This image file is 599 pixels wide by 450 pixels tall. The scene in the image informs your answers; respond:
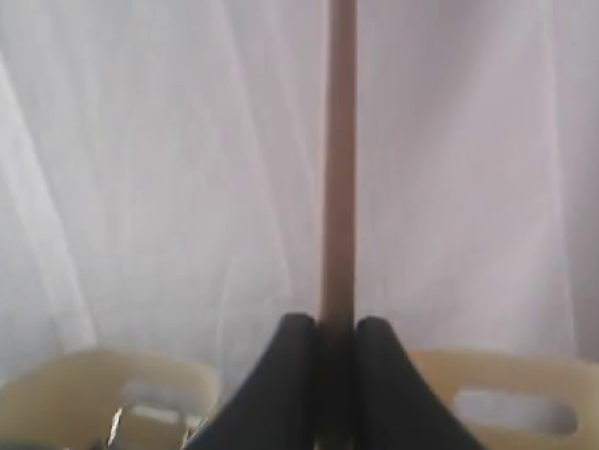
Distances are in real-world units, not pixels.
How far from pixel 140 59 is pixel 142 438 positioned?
0.33 meters

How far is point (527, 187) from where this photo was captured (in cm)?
50.9

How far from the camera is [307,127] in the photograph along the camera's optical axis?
56.9 cm

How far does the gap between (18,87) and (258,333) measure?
35.5 centimetres

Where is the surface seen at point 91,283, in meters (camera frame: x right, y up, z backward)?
(-0.241, -0.067, -0.788)

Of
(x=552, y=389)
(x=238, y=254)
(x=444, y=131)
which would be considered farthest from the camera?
(x=238, y=254)

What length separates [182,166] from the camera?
65.0 centimetres

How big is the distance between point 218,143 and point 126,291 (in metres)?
0.24

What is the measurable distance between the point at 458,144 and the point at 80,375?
0.35 m

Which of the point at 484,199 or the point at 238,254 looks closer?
the point at 484,199

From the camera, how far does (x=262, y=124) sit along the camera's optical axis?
1.930ft

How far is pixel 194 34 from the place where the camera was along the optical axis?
1.882 ft

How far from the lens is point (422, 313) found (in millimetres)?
604

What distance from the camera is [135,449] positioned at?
50.4 cm

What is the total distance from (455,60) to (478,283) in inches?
7.70

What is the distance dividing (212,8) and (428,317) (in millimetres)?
333

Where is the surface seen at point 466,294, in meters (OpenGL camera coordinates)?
(0.146, -0.061, -0.576)

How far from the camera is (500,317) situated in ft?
1.86

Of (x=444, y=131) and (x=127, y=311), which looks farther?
(x=127, y=311)

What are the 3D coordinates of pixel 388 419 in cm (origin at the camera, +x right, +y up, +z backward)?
(1.1, -2.3, -8.1)

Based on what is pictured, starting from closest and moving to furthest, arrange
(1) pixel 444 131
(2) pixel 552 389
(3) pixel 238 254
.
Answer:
(2) pixel 552 389, (1) pixel 444 131, (3) pixel 238 254

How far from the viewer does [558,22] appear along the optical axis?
17.24 inches
